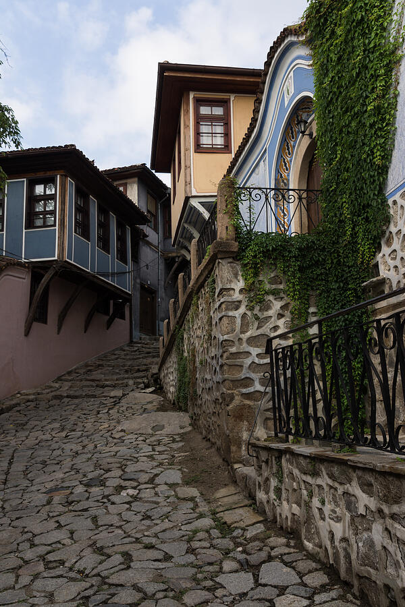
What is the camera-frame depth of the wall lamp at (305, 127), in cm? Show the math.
Edge pixels: (300, 115), (310, 139)
Physical size parallel to the image plane ≈ 39.9 cm
Size in pixels = √((310 − 300)² + (139 − 115)²) = 26 px
Focal length ≈ 500 px
Depth = focal length × physical size / size in pixels = 500 × 39.9 / 26 = 767.3 cm
